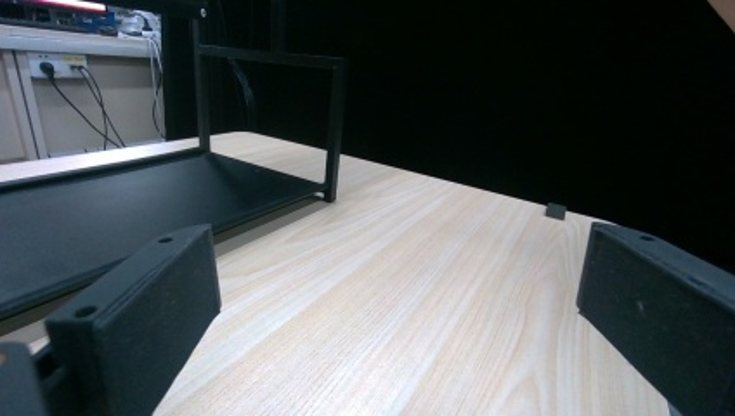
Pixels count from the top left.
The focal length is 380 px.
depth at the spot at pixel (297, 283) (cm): 24.5
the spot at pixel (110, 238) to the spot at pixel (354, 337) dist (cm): 18.6
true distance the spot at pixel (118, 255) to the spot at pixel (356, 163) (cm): 31.9
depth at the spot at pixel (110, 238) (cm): 25.8
